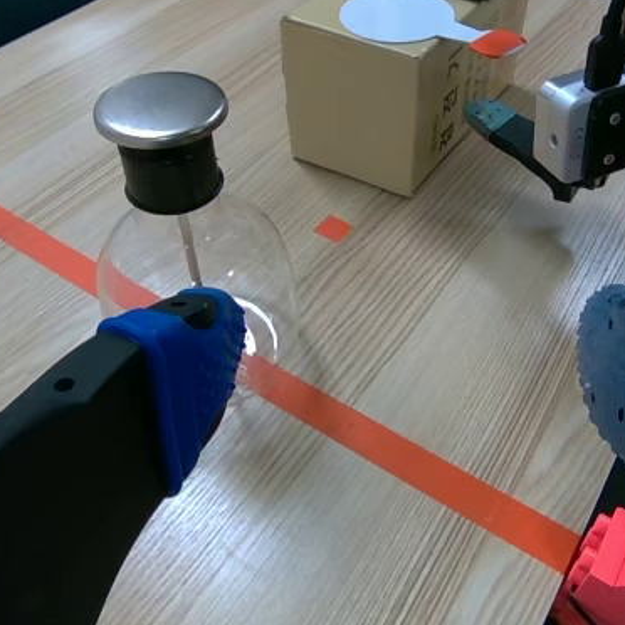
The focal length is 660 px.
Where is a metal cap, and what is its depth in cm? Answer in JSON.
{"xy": [165, 108], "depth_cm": 24.5}
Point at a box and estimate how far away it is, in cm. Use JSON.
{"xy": [375, 108], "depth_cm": 40.7}
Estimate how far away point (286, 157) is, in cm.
47.2
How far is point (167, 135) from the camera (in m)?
0.234
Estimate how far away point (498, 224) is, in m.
0.425
